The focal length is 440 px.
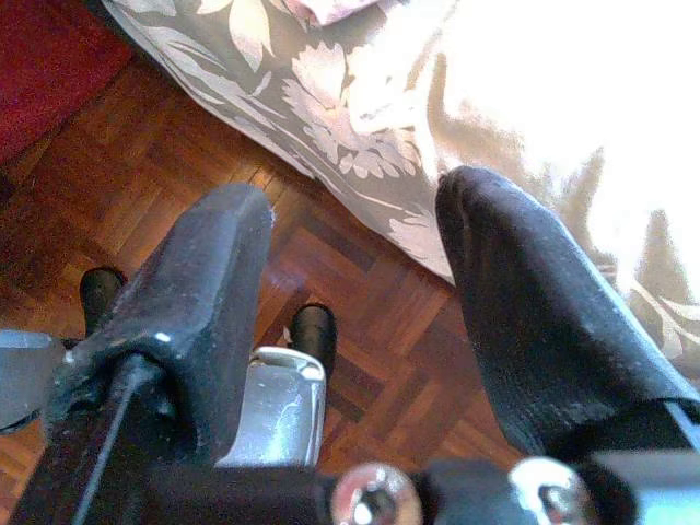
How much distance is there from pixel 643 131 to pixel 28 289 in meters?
0.791

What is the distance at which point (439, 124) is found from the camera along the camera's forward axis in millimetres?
265

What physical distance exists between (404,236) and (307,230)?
0.955ft

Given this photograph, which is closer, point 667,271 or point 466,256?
point 466,256

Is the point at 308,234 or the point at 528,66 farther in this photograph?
the point at 308,234

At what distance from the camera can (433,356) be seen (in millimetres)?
680

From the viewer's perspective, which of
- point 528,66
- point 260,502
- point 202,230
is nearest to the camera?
point 260,502

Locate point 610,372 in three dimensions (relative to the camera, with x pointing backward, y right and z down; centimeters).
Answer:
(-5.5, 3.4, 1.4)

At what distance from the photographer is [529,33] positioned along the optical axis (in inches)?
9.48

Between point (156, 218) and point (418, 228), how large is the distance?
1.490ft

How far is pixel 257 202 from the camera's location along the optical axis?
0.282ft

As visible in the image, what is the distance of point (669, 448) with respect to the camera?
0.181 feet

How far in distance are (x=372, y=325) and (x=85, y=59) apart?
54.4 cm

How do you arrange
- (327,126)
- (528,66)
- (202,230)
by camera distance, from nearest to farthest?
(202,230), (528,66), (327,126)

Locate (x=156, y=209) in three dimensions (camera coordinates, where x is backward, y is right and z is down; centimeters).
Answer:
(-66.5, -28.7, -7.7)

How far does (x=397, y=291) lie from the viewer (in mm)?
675

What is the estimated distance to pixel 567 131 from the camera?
0.810ft

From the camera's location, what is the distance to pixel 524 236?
0.067m

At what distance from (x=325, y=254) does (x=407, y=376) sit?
23.1cm

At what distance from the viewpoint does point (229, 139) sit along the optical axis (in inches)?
26.04

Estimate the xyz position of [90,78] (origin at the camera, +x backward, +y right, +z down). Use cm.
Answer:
(-60.2, -35.3, -25.2)

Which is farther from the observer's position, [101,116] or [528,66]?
[101,116]
